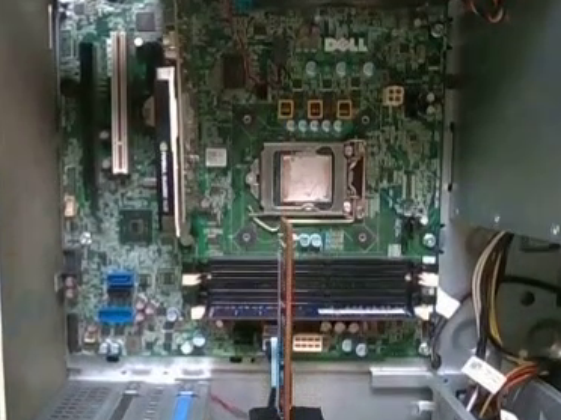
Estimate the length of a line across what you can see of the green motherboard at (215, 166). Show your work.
True size ≈ 24.3 cm
Edges: (60, 165), (438, 169)
Apparent size = √((438 - 60)² + (169 - 165)²) = 378 px
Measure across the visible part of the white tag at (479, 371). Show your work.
True size ≈ 2.5 cm
Edges: (466, 362), (501, 386)
Apparent size = √((501 - 466)² + (386 - 362)²) = 42 px
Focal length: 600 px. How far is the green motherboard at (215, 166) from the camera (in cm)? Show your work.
Distance from the camera = focal length · true size / apparent size = 600 · 24.3 / 378 = 38.6 cm
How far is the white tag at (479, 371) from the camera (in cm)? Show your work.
Distance from the camera = focal length · true size / apparent size = 600 · 2.5 / 42 = 35.7 cm
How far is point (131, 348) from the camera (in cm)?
39.7
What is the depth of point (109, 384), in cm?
40.1
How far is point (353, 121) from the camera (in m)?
0.38
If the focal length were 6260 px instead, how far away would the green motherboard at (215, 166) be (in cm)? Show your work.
Distance from the camera = focal length · true size / apparent size = 6260 · 24.3 / 378 = 402.4 cm
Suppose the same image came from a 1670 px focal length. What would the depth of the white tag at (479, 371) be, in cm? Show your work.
Distance from the camera = focal length · true size / apparent size = 1670 · 2.5 / 42 = 99.4 cm
